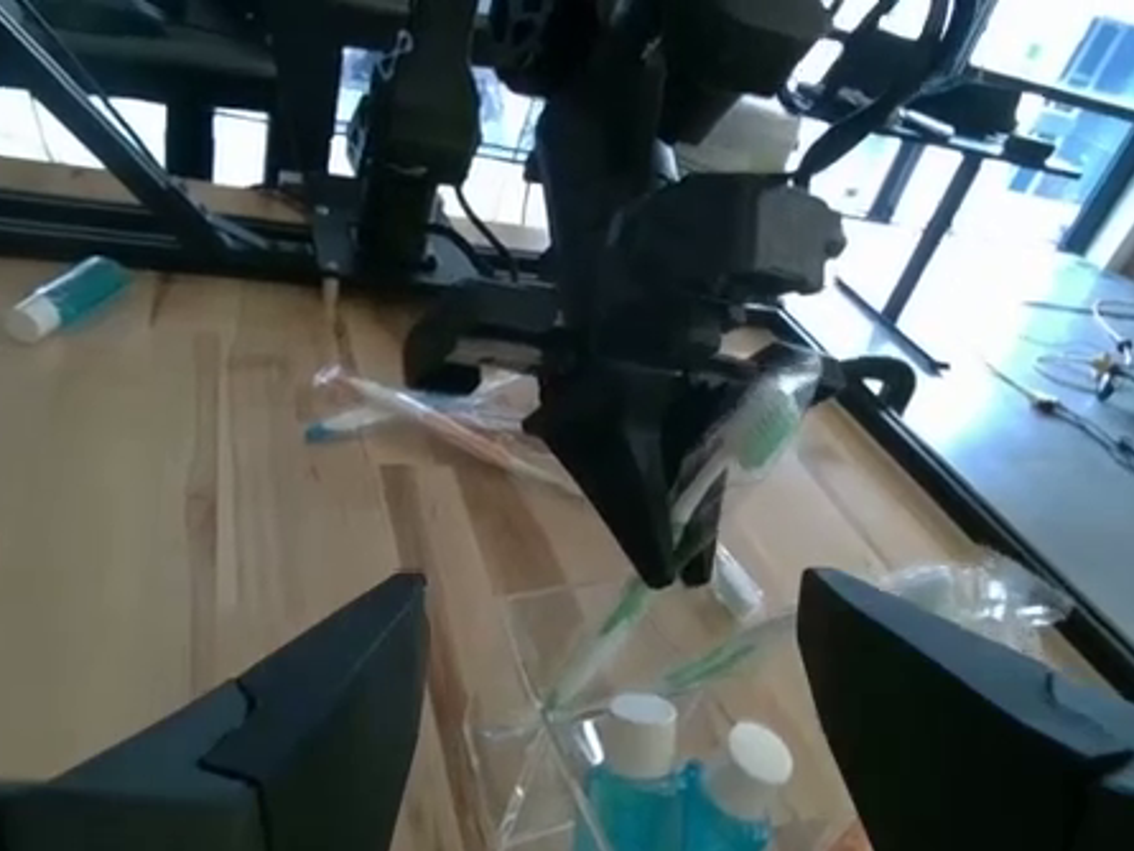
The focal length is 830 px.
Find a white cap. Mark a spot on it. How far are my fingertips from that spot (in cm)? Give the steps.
Where the fingertips would meet: pixel (630, 598), depth ≈ 10.9 cm
White cap: pixel (638, 724), depth ≈ 26.4 cm
Forward = object depth - fingertip depth = 26.4 - 10.9 = 15.5 cm
Right of the fingertips ≈ 1.8 cm
Down from the fingertips ≈ 6.7 cm
Straight-line distance = √(forward² + right² + down²) = √(15.5² + 1.8² + 6.7²) = 17.0 cm
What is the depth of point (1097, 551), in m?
2.36
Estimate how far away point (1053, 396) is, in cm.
313.4
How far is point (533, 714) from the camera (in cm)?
37.1
